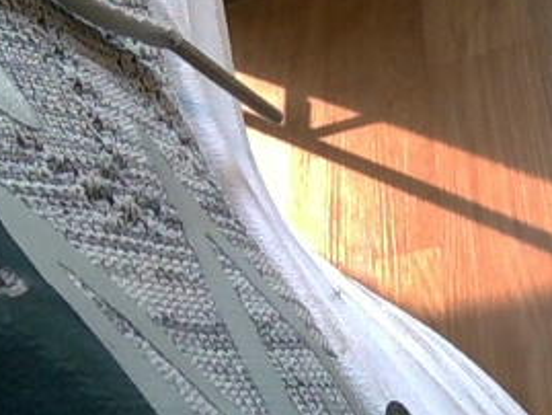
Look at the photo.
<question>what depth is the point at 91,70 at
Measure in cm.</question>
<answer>11.0 centimeters.</answer>
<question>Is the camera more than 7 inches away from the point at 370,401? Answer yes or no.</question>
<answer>No.</answer>
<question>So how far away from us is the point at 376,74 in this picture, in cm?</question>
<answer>80.2 centimeters.</answer>
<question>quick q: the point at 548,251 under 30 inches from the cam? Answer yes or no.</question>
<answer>Yes.</answer>
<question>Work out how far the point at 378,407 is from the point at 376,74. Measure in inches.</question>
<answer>28.7 inches.</answer>
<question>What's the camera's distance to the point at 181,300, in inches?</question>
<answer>3.3 inches.</answer>
